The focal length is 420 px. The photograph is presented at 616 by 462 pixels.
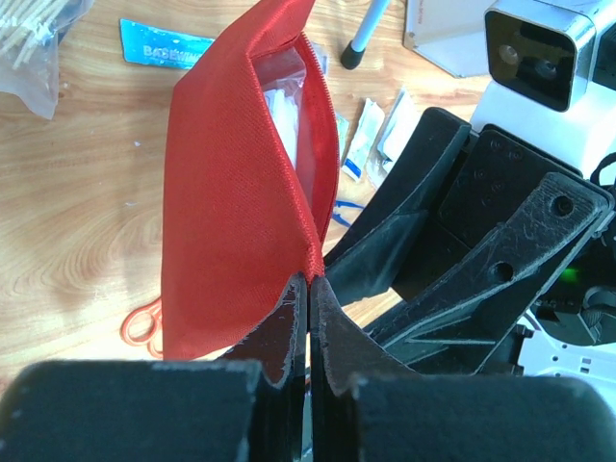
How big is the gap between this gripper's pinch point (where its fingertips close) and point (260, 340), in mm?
63

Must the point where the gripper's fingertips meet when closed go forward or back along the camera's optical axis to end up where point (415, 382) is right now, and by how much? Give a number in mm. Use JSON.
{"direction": "back", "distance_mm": 116}

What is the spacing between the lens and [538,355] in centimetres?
46.5

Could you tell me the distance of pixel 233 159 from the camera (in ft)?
0.528

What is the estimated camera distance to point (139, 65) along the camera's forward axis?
0.270 metres

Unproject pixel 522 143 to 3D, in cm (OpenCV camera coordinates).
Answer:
(9.0, -3.7, 17.4)

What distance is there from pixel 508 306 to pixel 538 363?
0.372m

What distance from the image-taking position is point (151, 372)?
0.034m

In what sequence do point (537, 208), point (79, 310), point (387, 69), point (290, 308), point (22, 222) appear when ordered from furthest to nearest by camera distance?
1. point (387, 69)
2. point (79, 310)
3. point (22, 222)
4. point (537, 208)
5. point (290, 308)

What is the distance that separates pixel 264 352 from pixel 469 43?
49.5 cm

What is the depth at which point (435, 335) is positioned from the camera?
0.163m

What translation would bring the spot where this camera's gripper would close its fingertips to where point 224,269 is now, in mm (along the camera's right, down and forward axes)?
(-35, -3, 25)

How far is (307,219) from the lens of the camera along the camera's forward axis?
0.149 metres

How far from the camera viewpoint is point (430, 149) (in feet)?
0.609

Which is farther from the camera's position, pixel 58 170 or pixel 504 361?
pixel 504 361

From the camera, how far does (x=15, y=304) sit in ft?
0.761

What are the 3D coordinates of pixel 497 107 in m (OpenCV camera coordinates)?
(0.084, -0.055, 0.184)

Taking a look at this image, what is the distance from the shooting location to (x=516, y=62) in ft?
0.552

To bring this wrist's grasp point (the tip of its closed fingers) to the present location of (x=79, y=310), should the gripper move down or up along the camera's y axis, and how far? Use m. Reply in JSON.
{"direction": "down", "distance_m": 0.030}

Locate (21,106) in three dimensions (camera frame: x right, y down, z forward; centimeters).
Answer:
(-15.5, -6.8, 22.6)

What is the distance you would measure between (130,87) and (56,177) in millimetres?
74

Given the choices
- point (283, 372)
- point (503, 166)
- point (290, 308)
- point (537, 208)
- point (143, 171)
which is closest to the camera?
point (283, 372)

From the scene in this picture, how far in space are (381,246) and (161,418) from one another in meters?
0.167

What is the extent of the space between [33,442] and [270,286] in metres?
0.130

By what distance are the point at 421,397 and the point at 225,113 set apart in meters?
0.147

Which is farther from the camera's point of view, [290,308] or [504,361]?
[504,361]

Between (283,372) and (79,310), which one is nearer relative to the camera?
(283,372)
